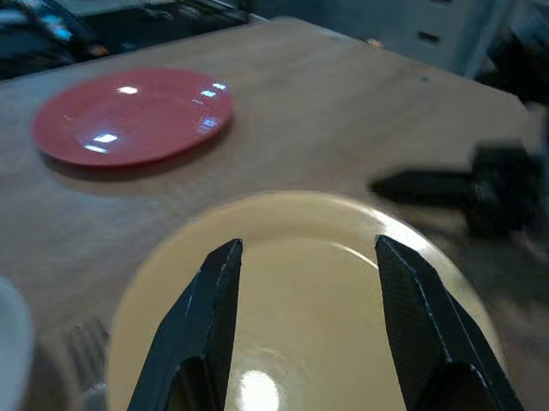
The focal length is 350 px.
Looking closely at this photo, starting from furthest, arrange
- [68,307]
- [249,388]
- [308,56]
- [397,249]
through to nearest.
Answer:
[308,56], [68,307], [249,388], [397,249]

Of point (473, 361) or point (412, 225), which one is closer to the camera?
point (473, 361)

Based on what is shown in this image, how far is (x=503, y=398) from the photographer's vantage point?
0.197 feet

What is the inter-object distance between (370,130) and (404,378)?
1.125 feet

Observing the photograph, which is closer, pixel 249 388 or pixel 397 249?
pixel 397 249

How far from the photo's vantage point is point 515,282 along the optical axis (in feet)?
0.811

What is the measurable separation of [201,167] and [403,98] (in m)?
0.278

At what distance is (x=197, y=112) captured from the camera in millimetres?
404

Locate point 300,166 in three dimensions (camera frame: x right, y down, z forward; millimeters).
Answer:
(21, -36, 343)

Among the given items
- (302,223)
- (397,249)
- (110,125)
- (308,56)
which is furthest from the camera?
(308,56)

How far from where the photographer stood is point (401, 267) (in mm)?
89

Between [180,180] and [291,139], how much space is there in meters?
0.124

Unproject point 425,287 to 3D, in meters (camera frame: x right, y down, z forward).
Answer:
(0.033, 0.018, 0.079)

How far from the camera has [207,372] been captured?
66 millimetres

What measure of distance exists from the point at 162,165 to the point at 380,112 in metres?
0.258

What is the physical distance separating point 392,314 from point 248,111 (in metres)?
0.362

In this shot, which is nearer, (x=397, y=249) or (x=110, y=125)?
(x=397, y=249)

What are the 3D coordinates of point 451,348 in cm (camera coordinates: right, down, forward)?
(3.2, 2.7, 6.7)

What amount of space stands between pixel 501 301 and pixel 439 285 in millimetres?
197

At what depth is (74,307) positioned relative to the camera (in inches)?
9.10

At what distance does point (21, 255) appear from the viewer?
10.39 inches

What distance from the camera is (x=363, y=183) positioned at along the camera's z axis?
324 millimetres

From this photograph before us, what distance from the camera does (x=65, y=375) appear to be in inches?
7.88
